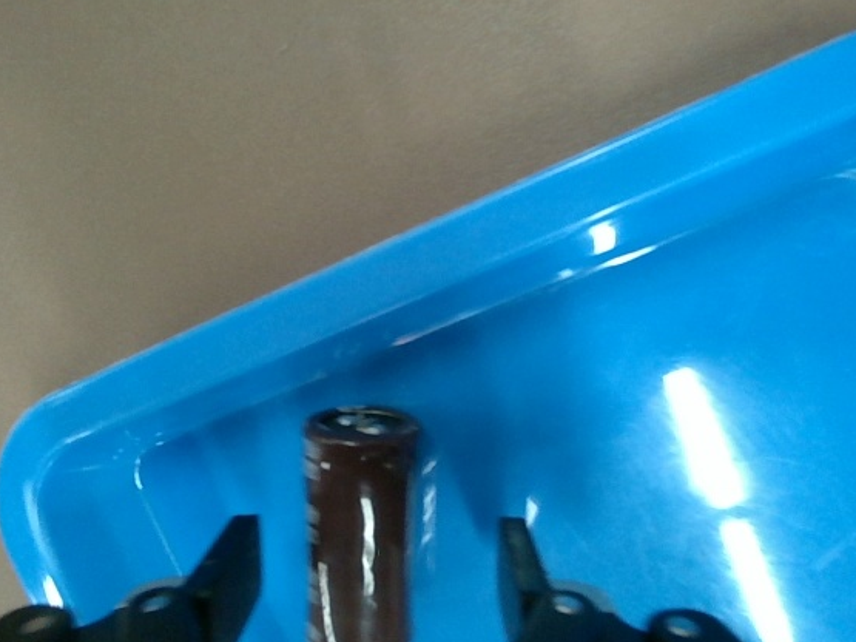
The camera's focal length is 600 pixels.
From the end effector fingertips to the dark-brown cylindrical capacitor at <360, 446> it is 48 millimetres.
